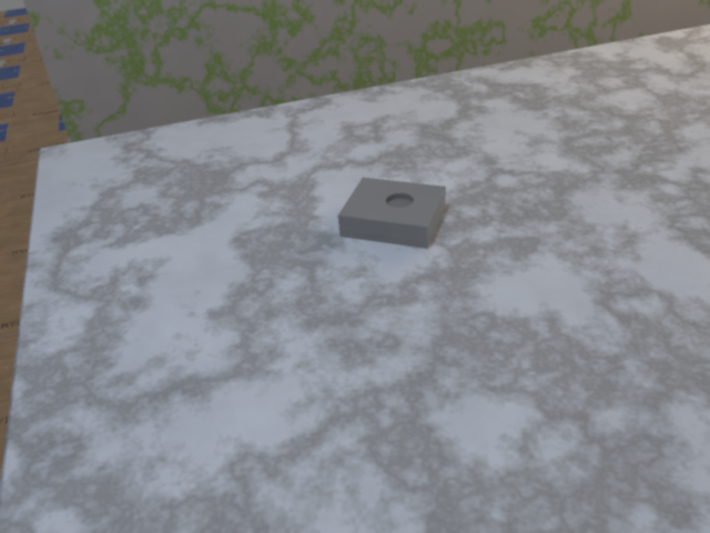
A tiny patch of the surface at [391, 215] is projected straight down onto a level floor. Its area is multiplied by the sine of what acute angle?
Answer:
~88°
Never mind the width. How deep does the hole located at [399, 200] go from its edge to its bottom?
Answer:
~0.5 cm
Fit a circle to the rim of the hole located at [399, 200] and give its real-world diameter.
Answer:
~2.0 cm
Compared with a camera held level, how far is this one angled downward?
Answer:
~36°
